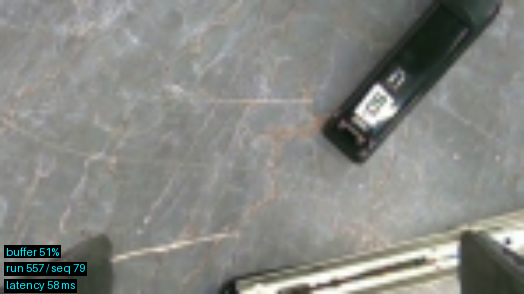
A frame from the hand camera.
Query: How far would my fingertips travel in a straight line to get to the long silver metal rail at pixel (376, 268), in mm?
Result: It measures 168 mm.
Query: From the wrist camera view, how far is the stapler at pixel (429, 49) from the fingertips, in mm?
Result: 205 mm, roughly.
